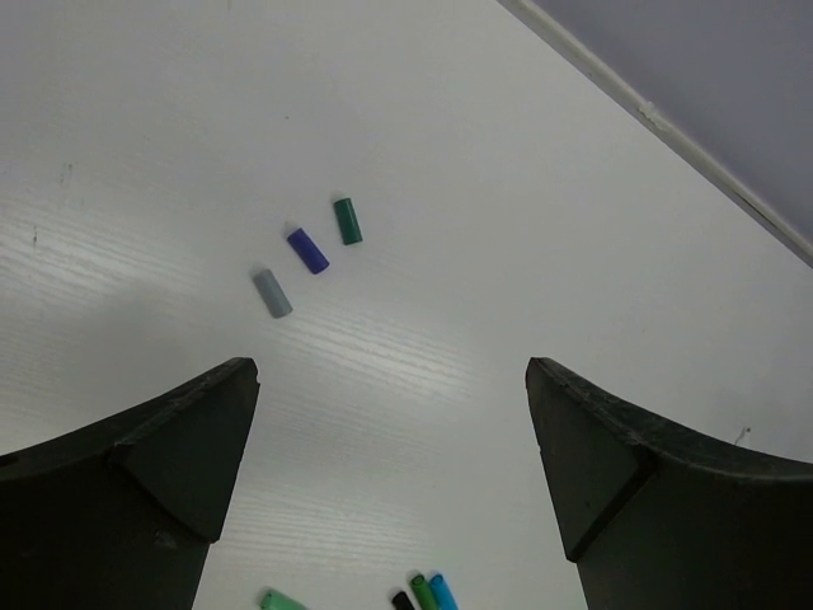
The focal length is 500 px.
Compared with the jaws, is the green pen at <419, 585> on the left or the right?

Right, that's it.

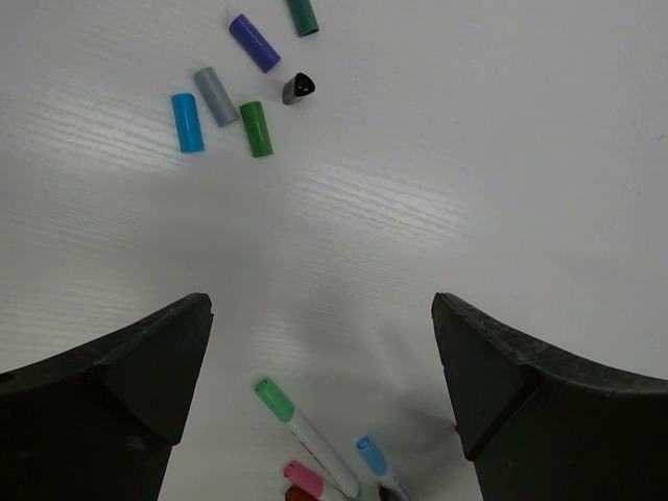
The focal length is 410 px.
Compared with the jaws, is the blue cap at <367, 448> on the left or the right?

Right, that's it.

